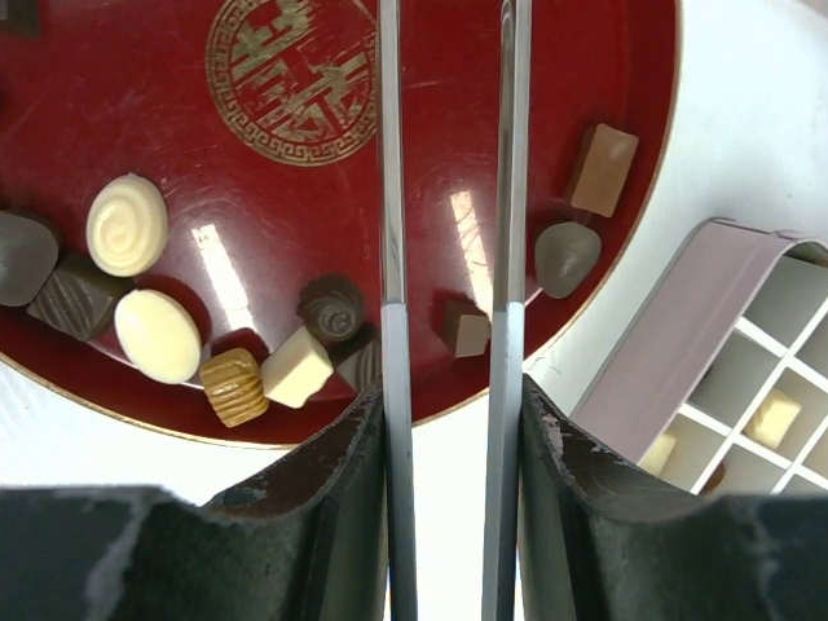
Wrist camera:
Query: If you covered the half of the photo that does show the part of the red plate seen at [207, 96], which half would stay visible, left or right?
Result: right
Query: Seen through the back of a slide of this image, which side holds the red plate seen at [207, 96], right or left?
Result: right
